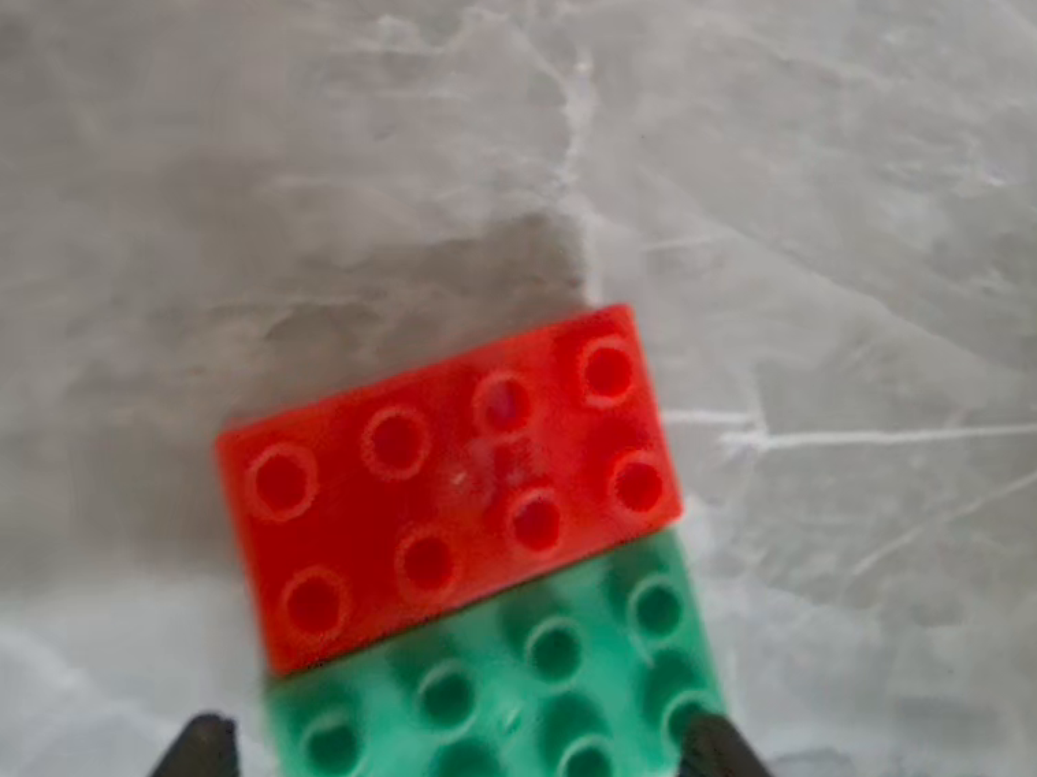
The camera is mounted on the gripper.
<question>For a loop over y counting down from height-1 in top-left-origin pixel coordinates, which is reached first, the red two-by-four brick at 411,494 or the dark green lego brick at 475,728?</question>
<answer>the dark green lego brick</answer>
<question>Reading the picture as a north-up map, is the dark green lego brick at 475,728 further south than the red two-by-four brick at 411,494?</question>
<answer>yes</answer>
